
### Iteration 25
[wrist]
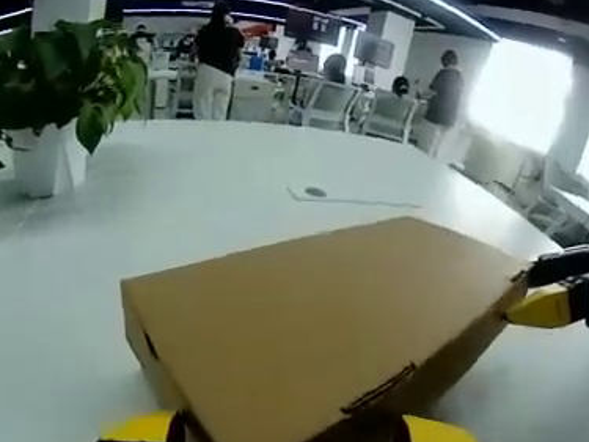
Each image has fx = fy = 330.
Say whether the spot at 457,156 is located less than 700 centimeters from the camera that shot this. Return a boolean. True

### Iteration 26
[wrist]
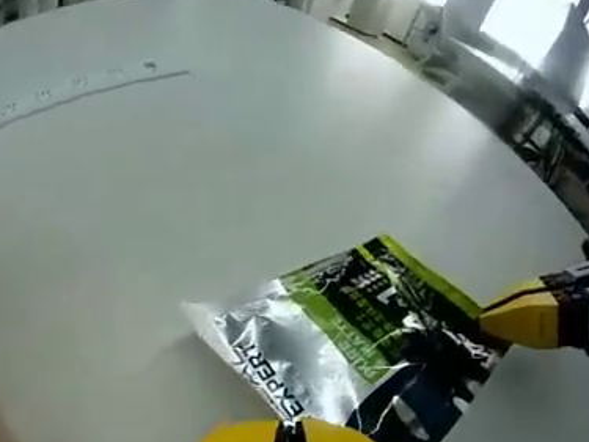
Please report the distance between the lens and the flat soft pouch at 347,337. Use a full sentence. The depth of the flat soft pouch at 347,337 is 15.5 centimeters.
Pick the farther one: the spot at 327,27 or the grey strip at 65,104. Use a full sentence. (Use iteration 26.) Of the spot at 327,27 and the grey strip at 65,104, the more remote from the camera is the spot at 327,27.
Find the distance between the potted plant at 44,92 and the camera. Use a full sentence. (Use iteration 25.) The depth of the potted plant at 44,92 is 33.0 centimeters.
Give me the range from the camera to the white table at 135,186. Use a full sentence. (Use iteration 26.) Seen from the camera, the white table at 135,186 lies at a depth of 20.3 centimeters.
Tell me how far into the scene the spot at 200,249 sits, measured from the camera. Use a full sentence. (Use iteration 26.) The spot at 200,249 has a depth from the camera of 18.3 centimeters.
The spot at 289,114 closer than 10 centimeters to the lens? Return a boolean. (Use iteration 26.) False
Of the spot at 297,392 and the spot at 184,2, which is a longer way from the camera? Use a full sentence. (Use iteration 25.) Ranking the spot at 297,392 and the spot at 184,2 by depth, the farther comes out as the spot at 184,2.
